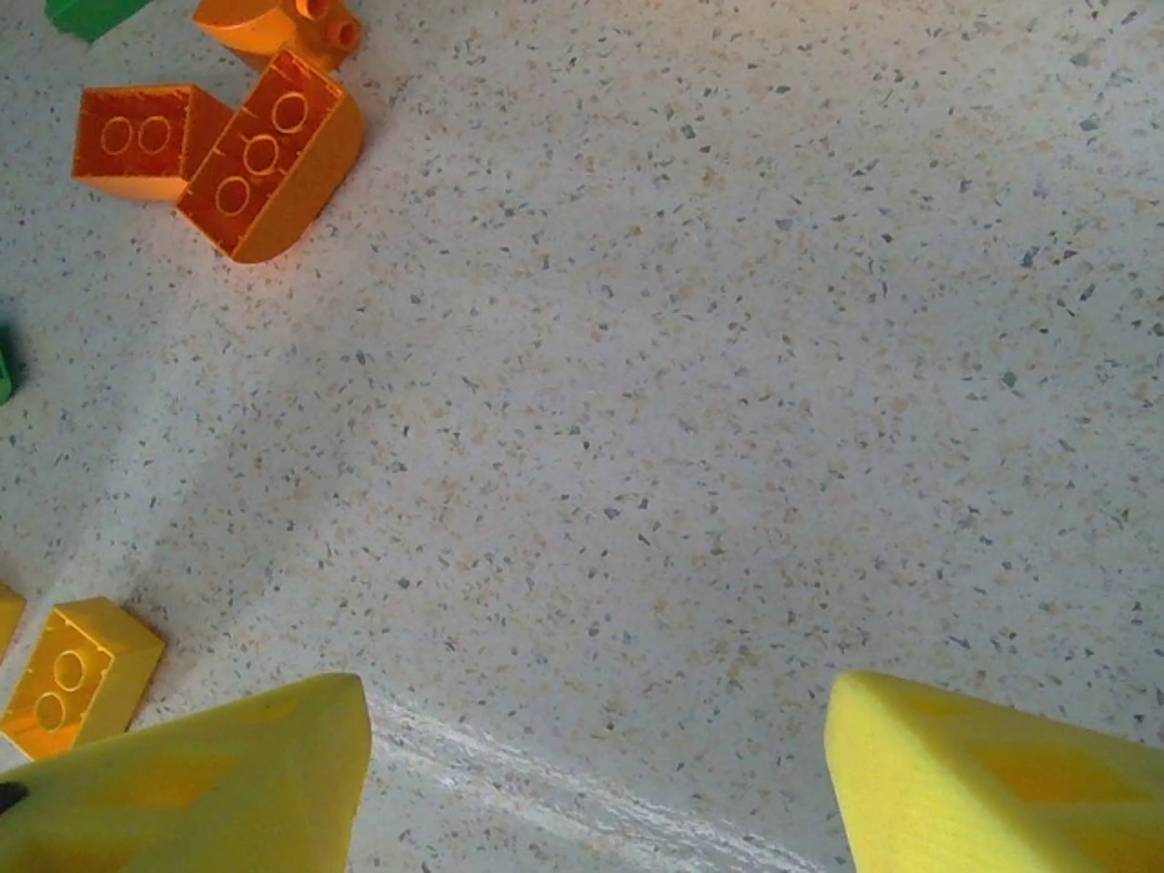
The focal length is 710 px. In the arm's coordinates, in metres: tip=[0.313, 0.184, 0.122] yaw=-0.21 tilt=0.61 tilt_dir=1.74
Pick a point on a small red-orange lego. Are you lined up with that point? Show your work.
Small red-orange lego: pixel (142, 137)
Where the gripper would land if it went straight down: (695, 604)
Gap right in the image ≈ -0.176 m
Gap up in the image ≈ 0.153 m
Image right, in the arm's axes = (cos(yaw), sin(yaw)) = (cos(-0.21), sin(-0.21)) = (0.978, -0.208)
Image up, in the arm's axes = (-sin(yaw), cos(yaw)) = (0.208, 0.978)
Move = gap right · image right + gap up · image up = -0.176 · (0.978, -0.208) + 0.153 · (0.208, 0.978) = (-0.140, 0.186) m
Target = tip + move = (0.313, 0.184) + (-0.140, 0.186) = (0.173, 0.370) m
Distance to move = √((-0.140)² + 0.186²) = 0.233 m
Lined up (within 0.02 m)? 0.233 ≥ 0.02, so no
